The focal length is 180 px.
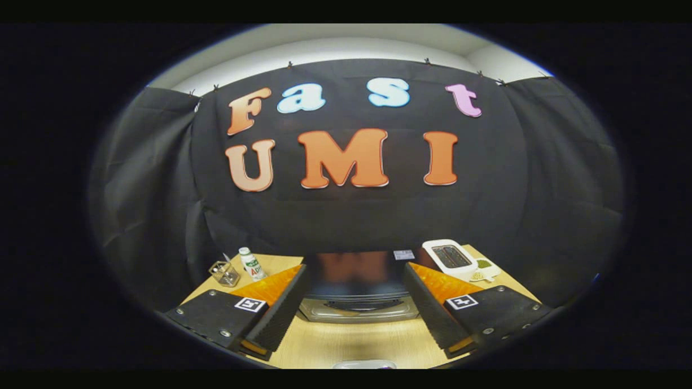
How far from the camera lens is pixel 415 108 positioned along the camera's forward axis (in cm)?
71.1

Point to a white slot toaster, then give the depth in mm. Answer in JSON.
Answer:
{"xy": [450, 257], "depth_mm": 473}

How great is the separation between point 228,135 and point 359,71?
2.567 feet

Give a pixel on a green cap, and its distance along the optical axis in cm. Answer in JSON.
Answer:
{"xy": [244, 252], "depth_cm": 53.1}

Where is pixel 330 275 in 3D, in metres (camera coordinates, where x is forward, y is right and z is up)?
(0.413, -0.041, -0.228)

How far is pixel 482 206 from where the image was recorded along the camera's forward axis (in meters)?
0.774

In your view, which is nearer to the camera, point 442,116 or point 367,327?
point 367,327

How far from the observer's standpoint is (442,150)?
2.432 feet

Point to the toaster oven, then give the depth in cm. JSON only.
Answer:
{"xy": [357, 287], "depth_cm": 36.0}

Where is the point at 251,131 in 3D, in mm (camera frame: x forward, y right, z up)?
(814, -490, 375)

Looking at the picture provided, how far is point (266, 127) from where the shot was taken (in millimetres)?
799

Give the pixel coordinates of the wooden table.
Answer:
(357, 343)

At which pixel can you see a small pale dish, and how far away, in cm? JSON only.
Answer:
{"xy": [482, 270], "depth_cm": 52.8}

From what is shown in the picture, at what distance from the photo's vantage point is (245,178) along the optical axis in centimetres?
88.0

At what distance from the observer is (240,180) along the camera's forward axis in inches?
34.91

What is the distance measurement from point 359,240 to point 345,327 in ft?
1.776

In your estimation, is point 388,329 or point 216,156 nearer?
point 388,329

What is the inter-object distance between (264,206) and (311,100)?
650 millimetres

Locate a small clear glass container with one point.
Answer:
(224, 272)

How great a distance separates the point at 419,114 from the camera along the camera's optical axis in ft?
2.345

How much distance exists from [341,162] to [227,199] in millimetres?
715

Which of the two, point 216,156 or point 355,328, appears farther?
point 216,156

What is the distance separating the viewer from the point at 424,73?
0.660m
